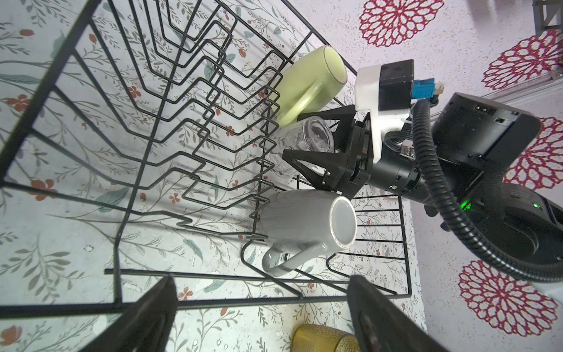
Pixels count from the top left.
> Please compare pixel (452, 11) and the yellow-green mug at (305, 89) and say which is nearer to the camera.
The yellow-green mug at (305, 89).
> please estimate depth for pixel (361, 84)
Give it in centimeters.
17.2 cm.
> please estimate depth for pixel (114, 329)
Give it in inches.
2.5 in.
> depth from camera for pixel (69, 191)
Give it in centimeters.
17.9 cm.
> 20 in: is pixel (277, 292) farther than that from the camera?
No.
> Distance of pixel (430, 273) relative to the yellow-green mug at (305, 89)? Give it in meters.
0.750 m.
